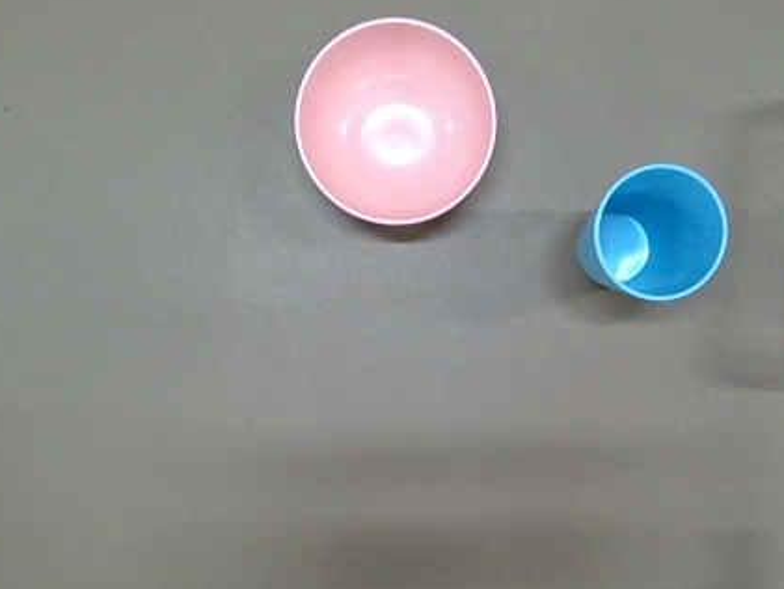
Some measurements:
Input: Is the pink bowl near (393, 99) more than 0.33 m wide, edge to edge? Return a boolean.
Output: false
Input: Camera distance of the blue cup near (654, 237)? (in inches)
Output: 20.8 in
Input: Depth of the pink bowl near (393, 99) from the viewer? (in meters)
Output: 0.517 m
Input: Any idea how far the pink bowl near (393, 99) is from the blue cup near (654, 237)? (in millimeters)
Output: 214 mm
